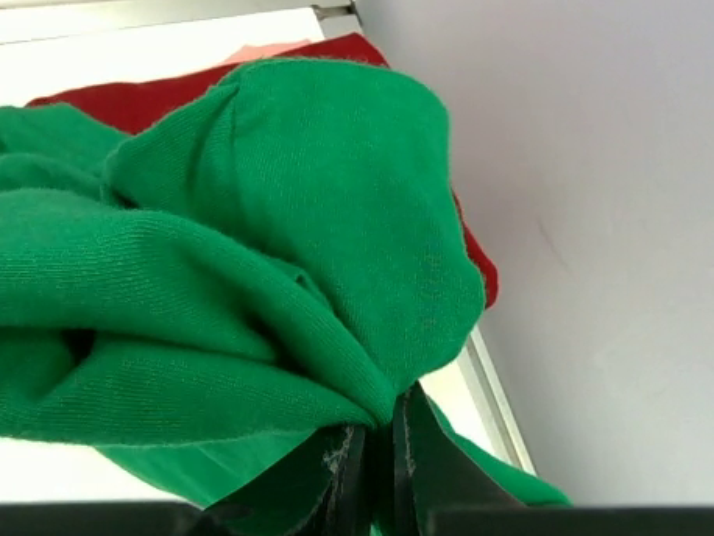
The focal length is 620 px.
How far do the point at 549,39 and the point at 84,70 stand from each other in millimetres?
291

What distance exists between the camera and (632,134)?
35.9cm

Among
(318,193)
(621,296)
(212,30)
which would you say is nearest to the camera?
(318,193)

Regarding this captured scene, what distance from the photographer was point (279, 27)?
47.1 cm

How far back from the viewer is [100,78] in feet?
1.334

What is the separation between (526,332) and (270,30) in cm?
30.1

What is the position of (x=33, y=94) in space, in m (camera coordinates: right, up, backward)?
(-0.191, 0.102, -0.388)

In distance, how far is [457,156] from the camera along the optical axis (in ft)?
1.626

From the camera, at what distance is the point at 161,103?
1.165 ft

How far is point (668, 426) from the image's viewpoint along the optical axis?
0.396 metres

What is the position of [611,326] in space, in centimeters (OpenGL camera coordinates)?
(17.7, -4.0, -41.3)

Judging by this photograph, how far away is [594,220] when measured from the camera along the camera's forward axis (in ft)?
1.316

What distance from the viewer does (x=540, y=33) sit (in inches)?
15.52

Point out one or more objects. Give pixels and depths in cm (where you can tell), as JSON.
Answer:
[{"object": "wall", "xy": [655, 248], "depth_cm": 36.8}, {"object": "green shirt", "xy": [219, 278]}]

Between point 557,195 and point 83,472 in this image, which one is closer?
point 83,472

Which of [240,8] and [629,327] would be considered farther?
[240,8]

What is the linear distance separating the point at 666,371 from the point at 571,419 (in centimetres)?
10.7

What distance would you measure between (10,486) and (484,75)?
0.393 meters
